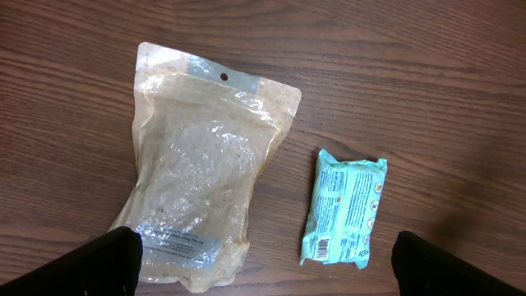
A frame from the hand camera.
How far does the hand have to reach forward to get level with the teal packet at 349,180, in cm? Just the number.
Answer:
16.2
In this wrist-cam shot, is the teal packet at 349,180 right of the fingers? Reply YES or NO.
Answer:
YES
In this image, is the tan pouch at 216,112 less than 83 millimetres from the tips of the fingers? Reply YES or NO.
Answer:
NO
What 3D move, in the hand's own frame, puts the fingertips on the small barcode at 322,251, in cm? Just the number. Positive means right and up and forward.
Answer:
(6.4, -15.4, 14.0)
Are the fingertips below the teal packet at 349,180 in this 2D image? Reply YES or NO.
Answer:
YES
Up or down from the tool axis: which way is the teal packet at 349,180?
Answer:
down
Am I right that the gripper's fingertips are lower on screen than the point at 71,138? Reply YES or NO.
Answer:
YES
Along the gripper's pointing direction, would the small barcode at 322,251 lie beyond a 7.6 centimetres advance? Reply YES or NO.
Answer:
YES
